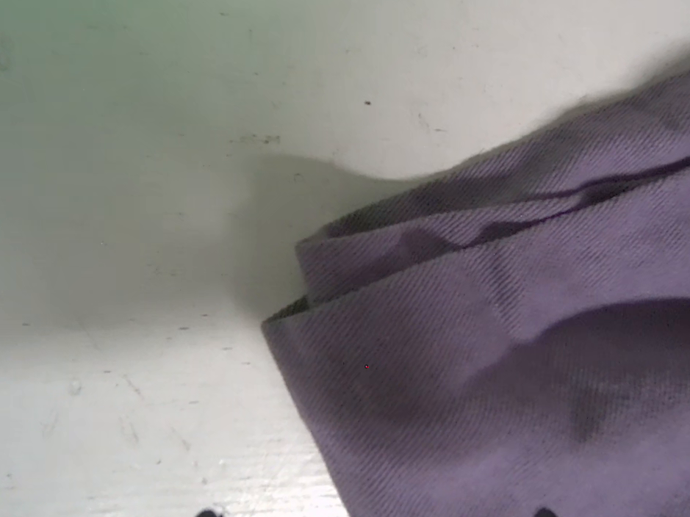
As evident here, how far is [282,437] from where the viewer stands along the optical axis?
0.152 meters

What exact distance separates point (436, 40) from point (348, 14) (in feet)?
0.088

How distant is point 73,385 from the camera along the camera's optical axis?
5.53 inches

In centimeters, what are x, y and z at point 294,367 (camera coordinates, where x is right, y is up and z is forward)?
(-1.3, -2.8, 13.8)

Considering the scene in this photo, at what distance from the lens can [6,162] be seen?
133 mm

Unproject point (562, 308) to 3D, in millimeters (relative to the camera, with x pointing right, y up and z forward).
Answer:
(65, -14, 144)

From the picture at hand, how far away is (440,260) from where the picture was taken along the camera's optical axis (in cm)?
13.8

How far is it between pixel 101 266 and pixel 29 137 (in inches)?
1.40

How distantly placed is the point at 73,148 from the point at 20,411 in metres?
0.068

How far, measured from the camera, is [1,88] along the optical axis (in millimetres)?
131

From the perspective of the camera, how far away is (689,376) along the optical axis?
13.4cm

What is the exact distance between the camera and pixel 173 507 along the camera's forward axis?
0.148 meters

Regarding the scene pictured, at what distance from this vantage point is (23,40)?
0.130m

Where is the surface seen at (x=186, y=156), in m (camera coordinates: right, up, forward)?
(-0.043, 0.026, 0.139)

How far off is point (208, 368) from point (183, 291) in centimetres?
2.2

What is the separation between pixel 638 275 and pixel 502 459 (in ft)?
0.214

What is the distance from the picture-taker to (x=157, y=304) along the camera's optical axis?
142mm

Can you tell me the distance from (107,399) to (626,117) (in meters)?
0.170
